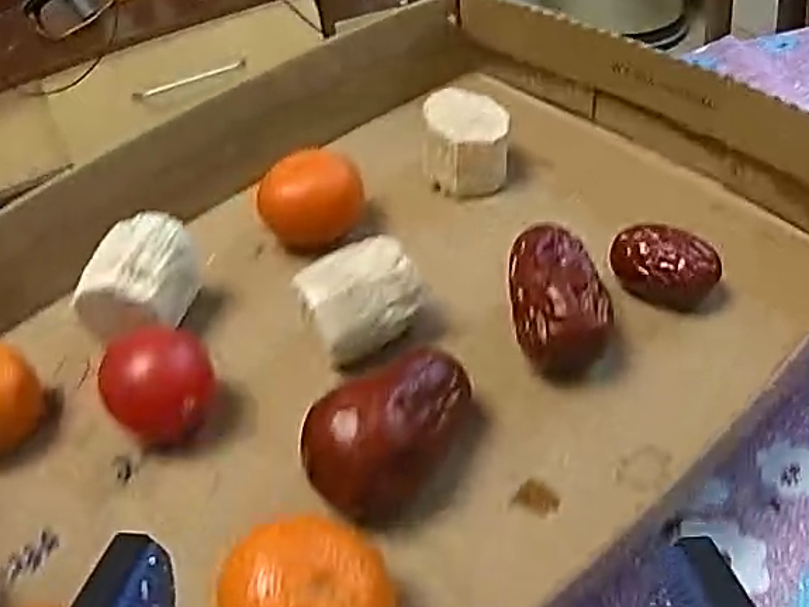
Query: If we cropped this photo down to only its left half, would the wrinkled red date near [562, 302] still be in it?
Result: no
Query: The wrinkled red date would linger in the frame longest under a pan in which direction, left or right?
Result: right
